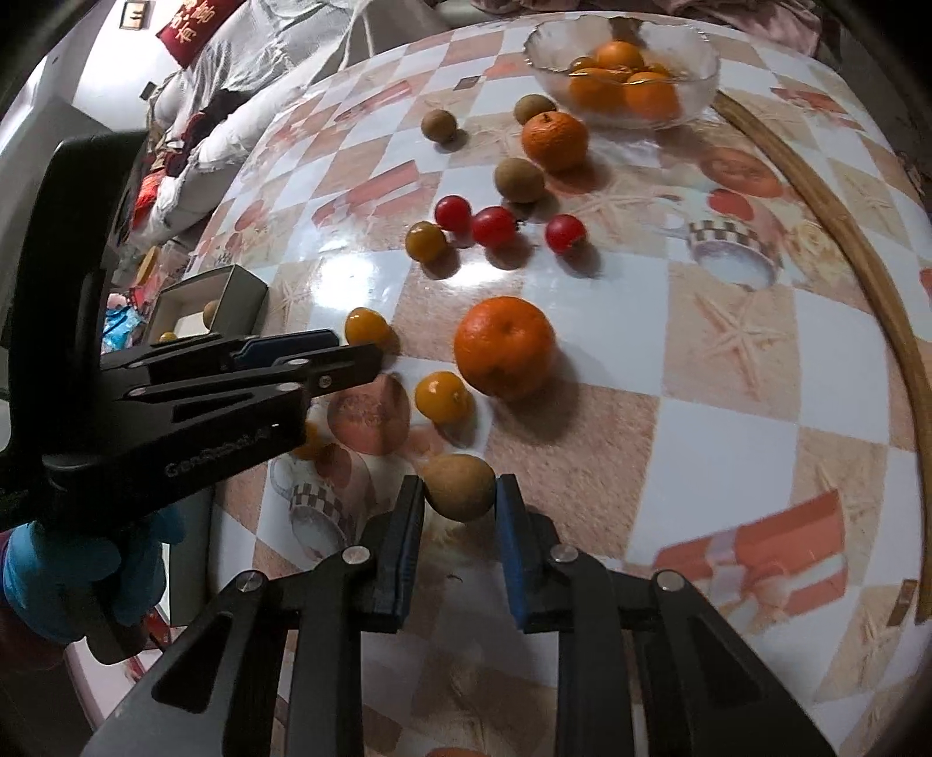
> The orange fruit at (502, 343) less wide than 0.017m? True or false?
false
